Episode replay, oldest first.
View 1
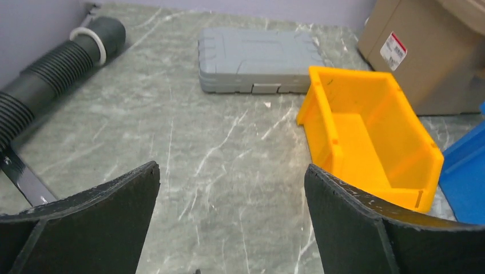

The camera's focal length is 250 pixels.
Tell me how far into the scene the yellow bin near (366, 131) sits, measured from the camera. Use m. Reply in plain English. From the viewpoint of this photo, the yellow bin near (366, 131) is 0.370 m away.
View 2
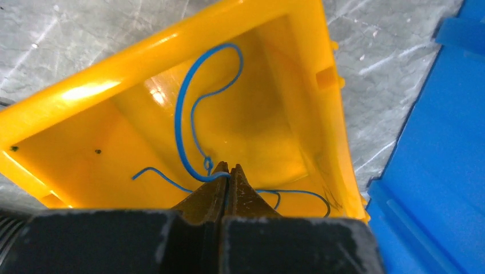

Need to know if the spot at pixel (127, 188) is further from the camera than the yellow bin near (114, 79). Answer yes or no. yes
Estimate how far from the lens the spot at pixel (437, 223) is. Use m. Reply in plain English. The distance between the lens and the spot at pixel (437, 223) is 0.166 m.
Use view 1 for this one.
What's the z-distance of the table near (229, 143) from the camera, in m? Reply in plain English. From where the picture was taken, the table near (229, 143) is about 0.330 m away.
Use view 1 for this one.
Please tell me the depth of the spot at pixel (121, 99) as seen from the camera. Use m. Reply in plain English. The spot at pixel (121, 99) lies at roughly 0.353 m from the camera.
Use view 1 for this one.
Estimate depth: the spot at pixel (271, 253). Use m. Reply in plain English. Measured from the camera, the spot at pixel (271, 253) is 0.253 m away.
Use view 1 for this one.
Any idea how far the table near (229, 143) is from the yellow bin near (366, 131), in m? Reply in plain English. distance from the table near (229, 143) to the yellow bin near (366, 131) is roughly 0.210 m
